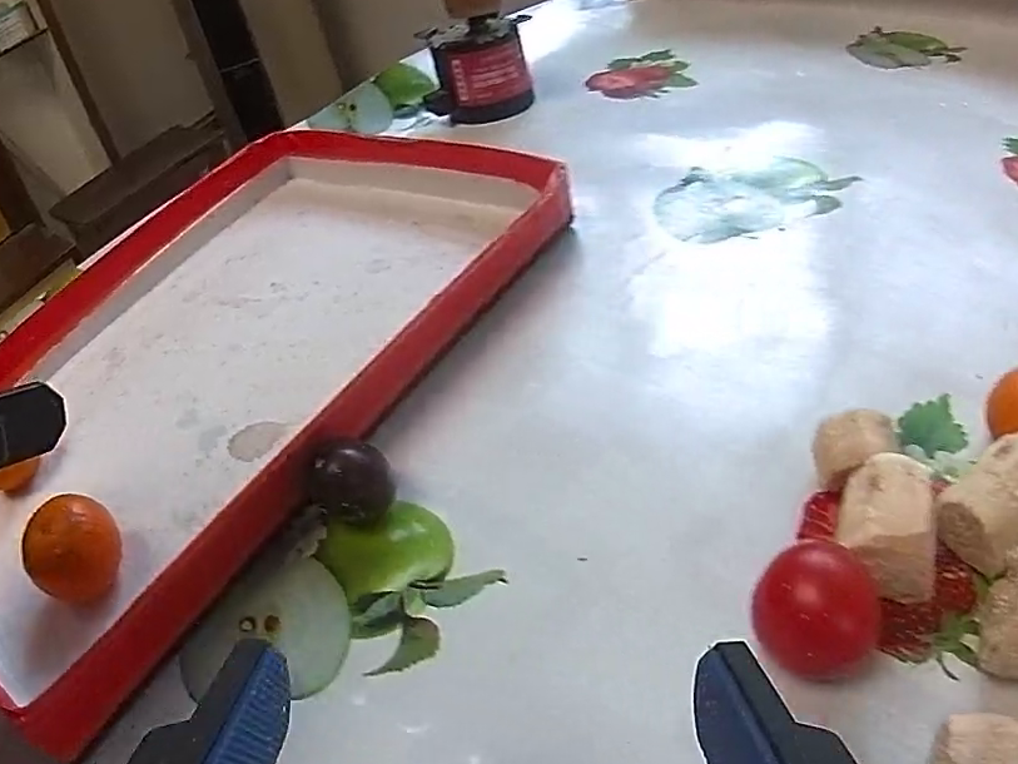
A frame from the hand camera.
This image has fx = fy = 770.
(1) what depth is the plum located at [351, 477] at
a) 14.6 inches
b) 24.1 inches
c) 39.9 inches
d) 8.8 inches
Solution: d) 8.8 inches
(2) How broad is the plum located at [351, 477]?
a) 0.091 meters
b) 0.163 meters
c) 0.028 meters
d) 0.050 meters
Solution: c) 0.028 meters
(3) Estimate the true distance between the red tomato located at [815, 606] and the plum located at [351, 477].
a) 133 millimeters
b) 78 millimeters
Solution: a) 133 millimeters
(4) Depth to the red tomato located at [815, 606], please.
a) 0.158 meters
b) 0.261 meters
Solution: a) 0.158 meters
